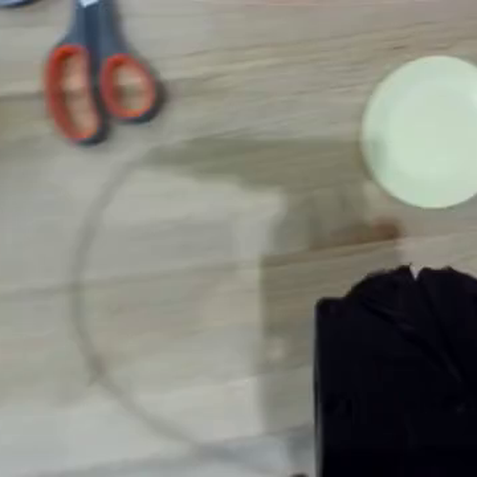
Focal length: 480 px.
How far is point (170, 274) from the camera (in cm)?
36.7
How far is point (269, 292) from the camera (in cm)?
37.5
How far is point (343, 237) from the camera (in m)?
0.378
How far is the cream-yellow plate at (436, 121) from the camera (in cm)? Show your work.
Actual size ≈ 11.6 cm
Edges: (436, 56), (436, 207)
Apparent size = 207 - 56 = 151 px
Depth = focal length × actual size / apparent size = 480 × 11.6 / 151 = 36.9 cm
